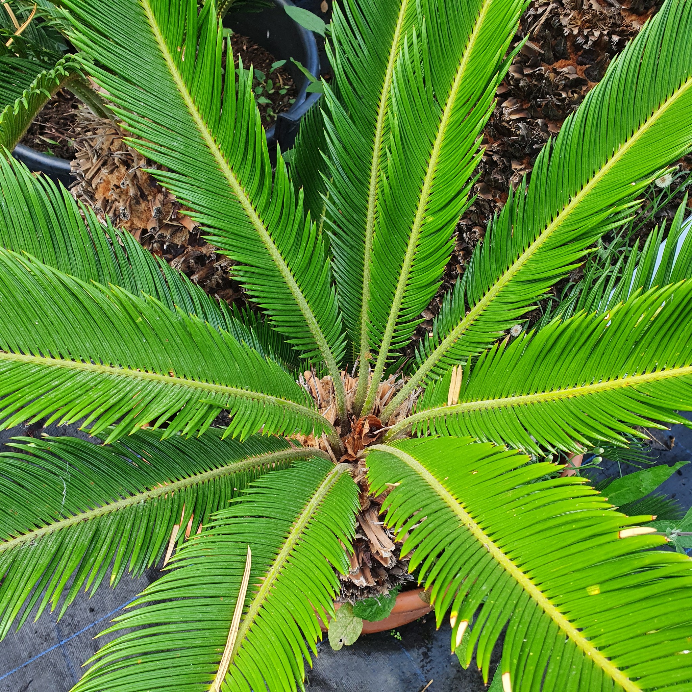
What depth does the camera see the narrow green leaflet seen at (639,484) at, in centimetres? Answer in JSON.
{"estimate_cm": 96.5}
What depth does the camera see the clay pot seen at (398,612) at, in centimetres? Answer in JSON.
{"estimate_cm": 107.7}
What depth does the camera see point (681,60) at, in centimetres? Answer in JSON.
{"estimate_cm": 80.5}
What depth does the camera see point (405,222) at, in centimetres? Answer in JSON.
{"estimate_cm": 91.0}
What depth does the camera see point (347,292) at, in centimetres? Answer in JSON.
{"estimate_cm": 100.4}
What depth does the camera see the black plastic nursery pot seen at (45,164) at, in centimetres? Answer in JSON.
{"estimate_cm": 130.1}
